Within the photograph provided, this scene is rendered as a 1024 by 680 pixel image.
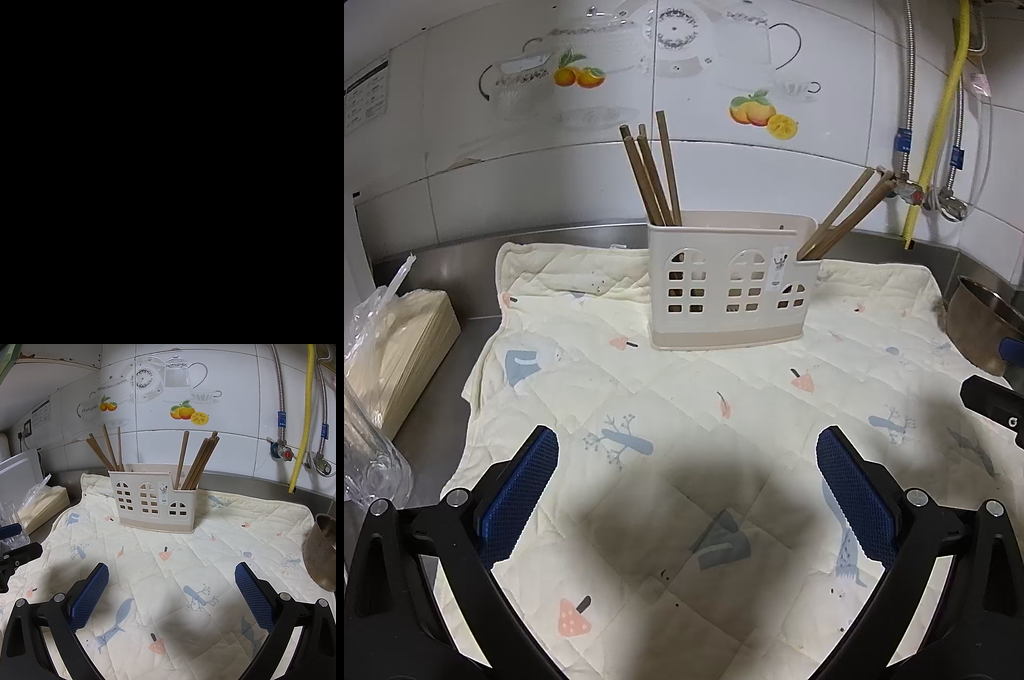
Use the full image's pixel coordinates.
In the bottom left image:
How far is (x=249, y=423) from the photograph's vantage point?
12.52 inches

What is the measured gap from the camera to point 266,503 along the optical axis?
0.37 metres

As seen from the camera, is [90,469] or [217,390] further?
[90,469]

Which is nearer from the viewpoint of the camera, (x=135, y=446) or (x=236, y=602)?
(x=236, y=602)

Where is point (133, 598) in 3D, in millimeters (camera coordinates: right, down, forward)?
(-56, 137, 222)

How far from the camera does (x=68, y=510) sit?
43.3cm

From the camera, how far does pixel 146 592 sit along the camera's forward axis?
0.761ft

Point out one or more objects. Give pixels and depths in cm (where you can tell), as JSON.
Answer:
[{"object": "metal bowl", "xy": [334, 551]}, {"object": "glass mug", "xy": [17, 541]}, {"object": "mat", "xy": [197, 564], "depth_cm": 28.4}, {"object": "holder", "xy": [154, 502], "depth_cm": 33.6}]

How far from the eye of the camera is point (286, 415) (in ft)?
0.87

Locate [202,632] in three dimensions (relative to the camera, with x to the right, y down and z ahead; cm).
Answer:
(4.7, 16.4, 16.9)

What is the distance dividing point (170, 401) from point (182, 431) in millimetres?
91

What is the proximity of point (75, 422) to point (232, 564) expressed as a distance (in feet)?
2.09

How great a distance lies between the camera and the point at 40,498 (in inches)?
17.29

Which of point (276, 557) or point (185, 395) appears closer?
point (276, 557)

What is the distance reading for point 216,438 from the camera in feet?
0.67

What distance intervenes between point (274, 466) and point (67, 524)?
607mm

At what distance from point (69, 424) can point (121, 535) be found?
46.6 cm

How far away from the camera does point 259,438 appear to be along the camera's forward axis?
1.091 ft
